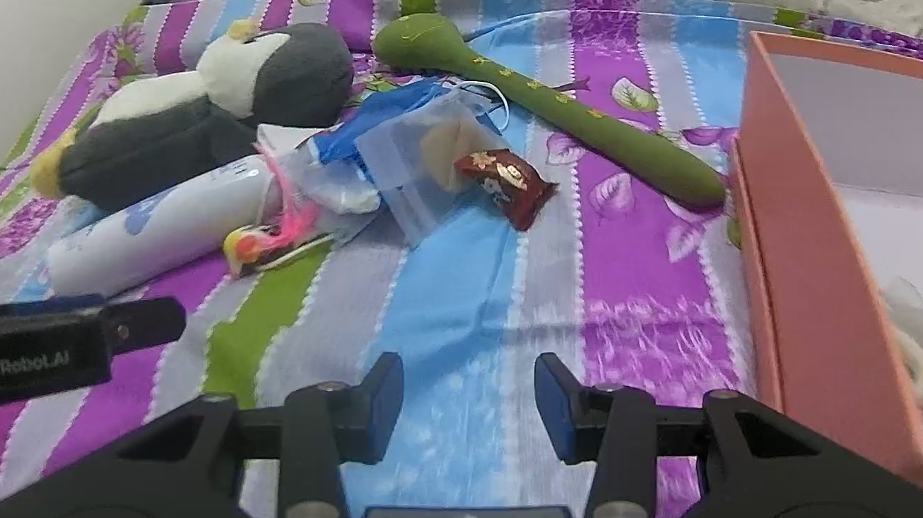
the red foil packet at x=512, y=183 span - 2in
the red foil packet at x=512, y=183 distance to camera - 14in
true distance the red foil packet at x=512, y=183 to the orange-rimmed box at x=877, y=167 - 11in
